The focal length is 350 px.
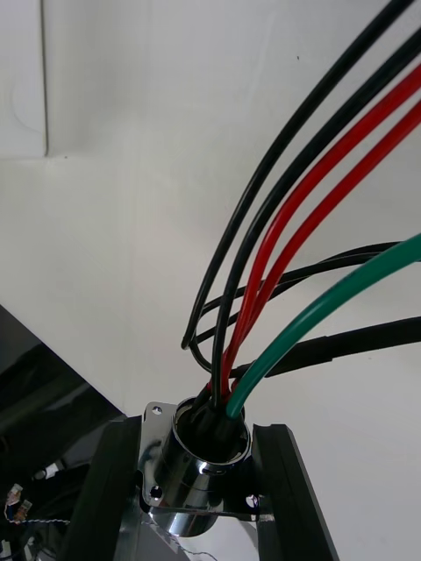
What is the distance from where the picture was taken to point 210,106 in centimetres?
22.3

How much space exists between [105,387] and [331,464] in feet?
0.84

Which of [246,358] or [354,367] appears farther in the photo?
[246,358]

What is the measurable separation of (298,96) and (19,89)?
0.28 metres

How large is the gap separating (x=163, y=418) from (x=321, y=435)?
162mm

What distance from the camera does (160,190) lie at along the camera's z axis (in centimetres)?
26.7

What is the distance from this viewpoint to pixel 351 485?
0.22 metres

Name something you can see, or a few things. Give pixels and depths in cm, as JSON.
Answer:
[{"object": "round metal socket", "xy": [194, 478], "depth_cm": 8.9}]

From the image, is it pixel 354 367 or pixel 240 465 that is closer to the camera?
pixel 240 465

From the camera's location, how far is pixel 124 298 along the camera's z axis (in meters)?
0.33

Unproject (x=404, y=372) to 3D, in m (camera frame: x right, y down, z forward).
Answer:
(0.107, 0.051, 0.186)

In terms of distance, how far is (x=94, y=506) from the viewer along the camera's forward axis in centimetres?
7.1

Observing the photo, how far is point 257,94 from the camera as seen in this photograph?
202mm

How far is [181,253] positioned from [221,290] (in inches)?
1.75

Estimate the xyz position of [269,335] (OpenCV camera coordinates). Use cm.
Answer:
(4.3, 3.9, 23.7)

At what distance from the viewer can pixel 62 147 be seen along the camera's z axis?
0.33 m

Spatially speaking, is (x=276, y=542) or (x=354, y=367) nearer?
(x=276, y=542)

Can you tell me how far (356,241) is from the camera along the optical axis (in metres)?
0.19
